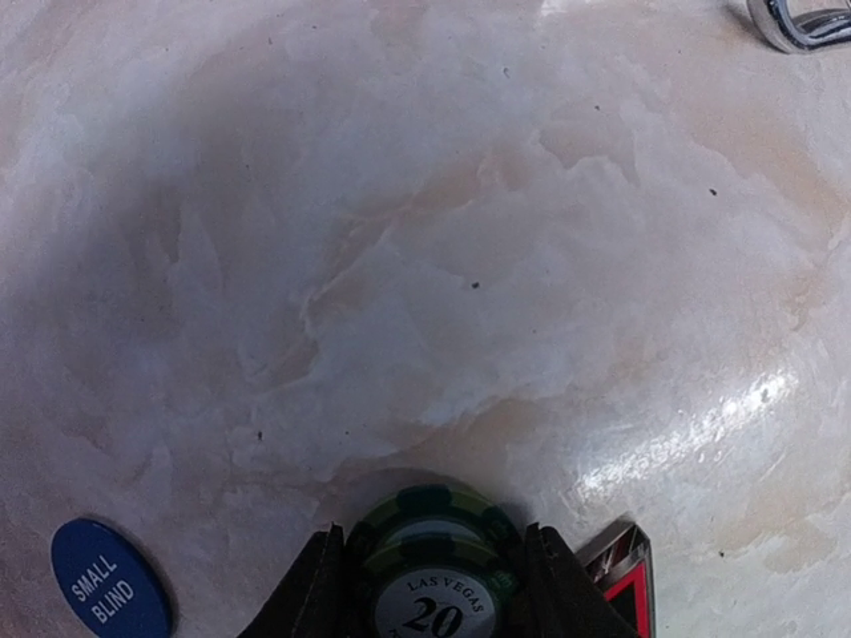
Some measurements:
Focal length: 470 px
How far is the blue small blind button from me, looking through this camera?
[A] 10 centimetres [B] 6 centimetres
A

